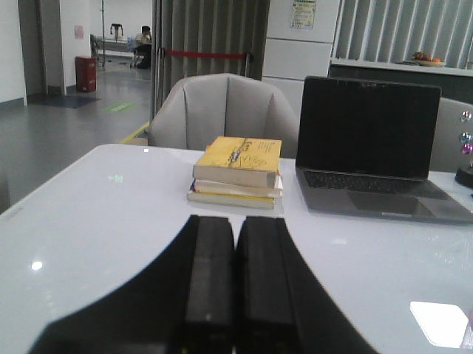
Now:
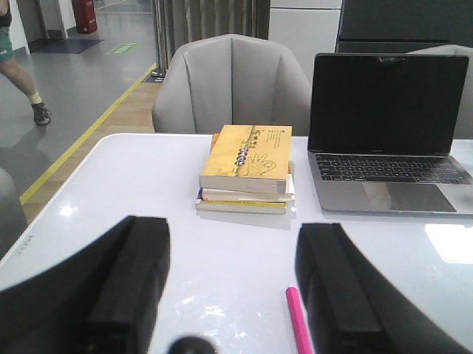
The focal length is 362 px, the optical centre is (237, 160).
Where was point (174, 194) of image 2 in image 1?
[165, 188]
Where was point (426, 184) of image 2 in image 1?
[406, 196]
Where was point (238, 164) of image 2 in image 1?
[231, 160]
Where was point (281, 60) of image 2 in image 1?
[273, 98]
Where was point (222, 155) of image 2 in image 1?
[216, 154]
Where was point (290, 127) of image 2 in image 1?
[280, 141]
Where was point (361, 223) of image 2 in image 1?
[346, 220]
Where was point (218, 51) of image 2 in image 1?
[215, 86]
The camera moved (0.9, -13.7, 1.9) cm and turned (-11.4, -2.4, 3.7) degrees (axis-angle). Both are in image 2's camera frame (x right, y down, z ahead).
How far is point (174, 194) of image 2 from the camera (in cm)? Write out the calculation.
In image 1: (165, 188)
Lens distortion: small
With the camera's turn undone = (165, 188) rotated by (11.4, 2.4, -3.7) degrees = (180, 120)
Disparity in y = 120 - 194 = -74 px
Pixels from centre = 120 - 160 = -40 px
Depth = (focal length * move down - pixels from centre * move ahead) / disparity = (362 * (-13.7) - (-40) * 1.9) / (-74) = (-4959.4 - (-76)) / (-74) = -4883.4 / (-74) = 66.0 cm
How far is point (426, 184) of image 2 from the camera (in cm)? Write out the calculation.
In image 1: (406, 196)
Lens distortion: small
With the camera's turn undone = (406, 196) rotated by (11.4, 2.4, -3.7) degrees = (425, 112)
Disparity in y = 112 - 184 = -72 px
Pixels from centre = 112 - 160 = -48 px
Depth = (focal length * move down - pixels from centre * move ahead) / disparity = (362 * (-13.7) - (-48) * 1.9) / (-72) = (-4959.4 - (-91.2)) / (-72) = -4868.2 / (-72) = 67.6 cm
